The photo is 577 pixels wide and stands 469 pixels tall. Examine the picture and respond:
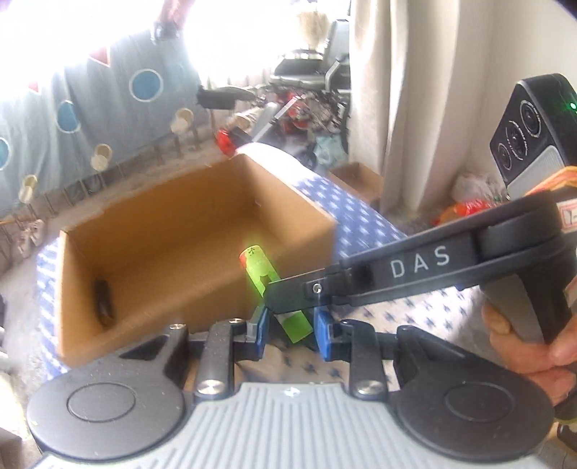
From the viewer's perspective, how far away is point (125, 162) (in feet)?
5.29

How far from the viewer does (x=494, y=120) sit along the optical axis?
1.05 meters

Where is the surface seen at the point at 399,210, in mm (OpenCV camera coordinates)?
(573, -181, 1317)

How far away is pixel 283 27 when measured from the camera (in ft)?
5.24

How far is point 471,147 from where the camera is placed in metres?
1.23

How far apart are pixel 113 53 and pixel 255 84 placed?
3.660 feet

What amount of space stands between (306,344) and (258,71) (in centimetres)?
209.6

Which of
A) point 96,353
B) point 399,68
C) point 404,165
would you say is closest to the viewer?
point 96,353

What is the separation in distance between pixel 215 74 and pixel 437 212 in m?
1.73

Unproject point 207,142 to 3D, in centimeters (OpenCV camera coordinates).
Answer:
(-64.6, -80.8, 195.9)

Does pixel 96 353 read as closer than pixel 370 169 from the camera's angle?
Yes

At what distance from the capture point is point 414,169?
1162mm

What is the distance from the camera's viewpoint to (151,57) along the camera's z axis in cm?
125.0

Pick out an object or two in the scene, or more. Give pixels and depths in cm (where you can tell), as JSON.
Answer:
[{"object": "smaller cardboard box", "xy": [356, 180], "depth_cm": 142.9}, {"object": "slim green tube", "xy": [256, 267]}, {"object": "pale curtain", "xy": [414, 108], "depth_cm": 94.5}, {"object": "open cardboard box", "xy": [299, 231]}]

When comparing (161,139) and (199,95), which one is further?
(161,139)

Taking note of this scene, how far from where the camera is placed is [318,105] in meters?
1.31

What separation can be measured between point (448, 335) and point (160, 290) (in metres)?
0.38

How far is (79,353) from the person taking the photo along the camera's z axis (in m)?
0.16
